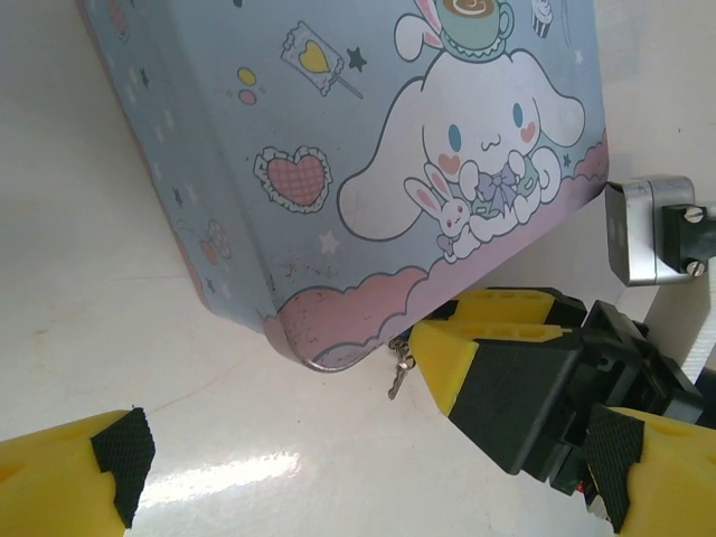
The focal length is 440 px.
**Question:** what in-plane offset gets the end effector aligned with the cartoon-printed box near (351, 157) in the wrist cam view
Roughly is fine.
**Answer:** left: 0 cm, then up: 5 cm

